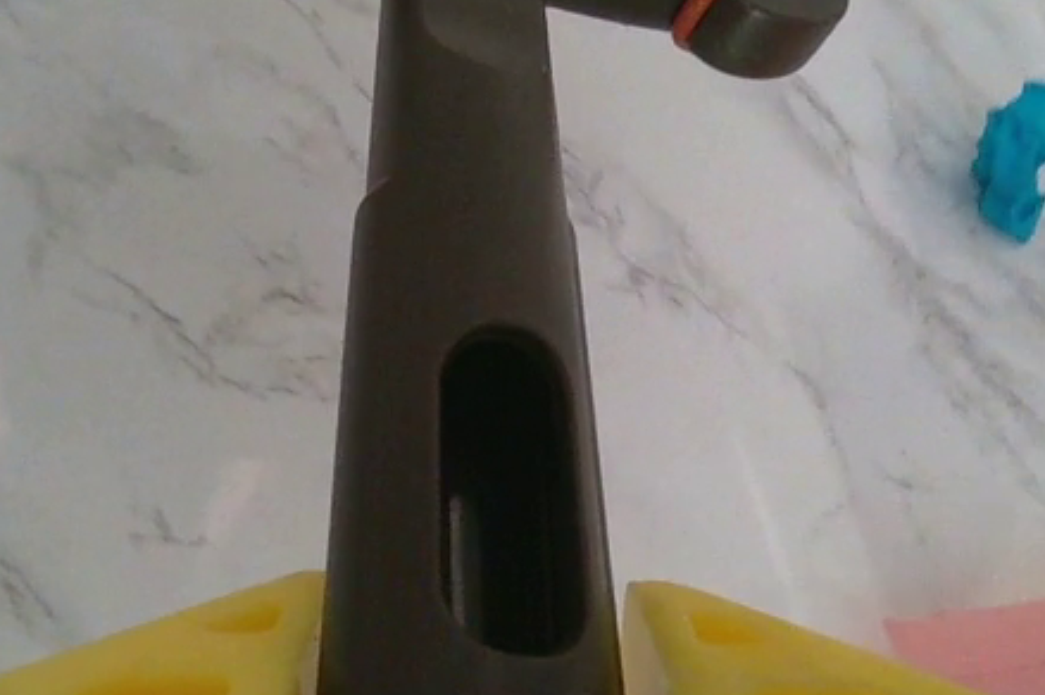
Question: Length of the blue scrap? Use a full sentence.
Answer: The length of the blue scrap is about 2.2 inches.

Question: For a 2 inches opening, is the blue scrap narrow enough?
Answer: Yes.

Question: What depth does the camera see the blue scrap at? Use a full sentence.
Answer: The camera's distance to the blue scrap comes out to 13.6 inches.

